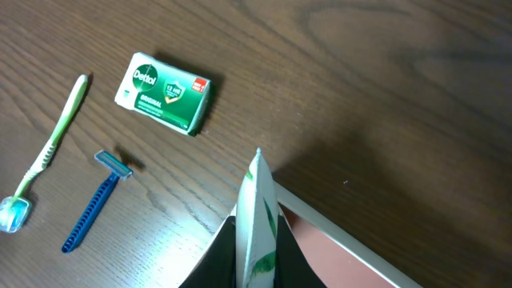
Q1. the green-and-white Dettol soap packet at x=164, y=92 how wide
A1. 0.052 m

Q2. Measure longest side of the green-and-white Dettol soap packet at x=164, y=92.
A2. 0.088 m

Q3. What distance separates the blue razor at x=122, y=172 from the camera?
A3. 0.259 m

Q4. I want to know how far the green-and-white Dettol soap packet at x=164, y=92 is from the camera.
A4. 0.245 m

